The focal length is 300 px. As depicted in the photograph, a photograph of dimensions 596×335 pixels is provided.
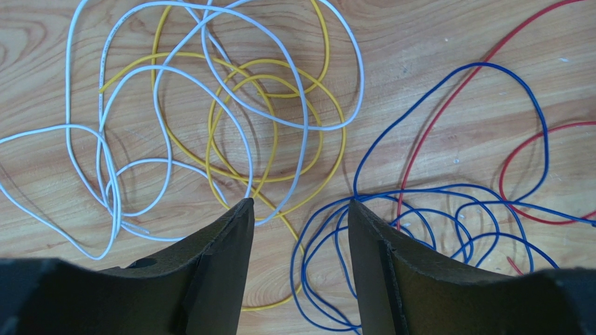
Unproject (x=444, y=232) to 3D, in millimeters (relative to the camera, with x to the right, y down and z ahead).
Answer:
(97, 42, 204)

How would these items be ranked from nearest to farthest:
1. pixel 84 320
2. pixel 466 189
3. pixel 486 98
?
pixel 84 320, pixel 486 98, pixel 466 189

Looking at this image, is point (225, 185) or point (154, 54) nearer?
point (154, 54)

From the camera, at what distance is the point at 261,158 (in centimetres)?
19.0

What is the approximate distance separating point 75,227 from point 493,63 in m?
0.29

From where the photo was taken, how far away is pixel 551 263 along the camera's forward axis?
20.7 centimetres

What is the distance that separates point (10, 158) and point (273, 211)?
17.8 cm

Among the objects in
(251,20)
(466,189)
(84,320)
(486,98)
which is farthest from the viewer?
(466,189)

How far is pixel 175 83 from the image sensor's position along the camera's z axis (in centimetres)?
17.5

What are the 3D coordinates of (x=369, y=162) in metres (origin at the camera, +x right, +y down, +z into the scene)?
(0.042, -0.005, 0.188)

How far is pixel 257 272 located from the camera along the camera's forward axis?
225 mm

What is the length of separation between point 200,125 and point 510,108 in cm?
18.2

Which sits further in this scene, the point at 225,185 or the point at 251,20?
the point at 225,185

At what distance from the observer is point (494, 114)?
0.17m

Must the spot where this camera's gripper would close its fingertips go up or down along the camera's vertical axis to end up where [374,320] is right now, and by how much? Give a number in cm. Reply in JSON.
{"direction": "down", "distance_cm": 2.8}

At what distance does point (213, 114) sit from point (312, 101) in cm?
6.0

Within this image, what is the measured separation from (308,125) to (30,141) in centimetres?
18.0

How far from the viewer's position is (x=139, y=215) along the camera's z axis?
8.28 inches

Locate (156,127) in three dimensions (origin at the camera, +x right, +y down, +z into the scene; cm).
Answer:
(-9.0, -2.7, 18.6)

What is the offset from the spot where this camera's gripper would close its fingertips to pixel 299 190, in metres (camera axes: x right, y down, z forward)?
(-0.001, -0.006, 0.048)

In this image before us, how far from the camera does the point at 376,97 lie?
173 millimetres

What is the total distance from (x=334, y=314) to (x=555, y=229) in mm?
166

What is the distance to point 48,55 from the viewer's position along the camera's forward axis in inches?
6.80

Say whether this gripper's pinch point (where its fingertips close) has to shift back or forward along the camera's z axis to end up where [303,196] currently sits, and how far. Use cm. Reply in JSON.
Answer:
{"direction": "forward", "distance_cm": 5.0}

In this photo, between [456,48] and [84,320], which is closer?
[84,320]

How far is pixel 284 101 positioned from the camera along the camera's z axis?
176 mm

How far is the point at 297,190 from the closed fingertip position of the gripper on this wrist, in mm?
49
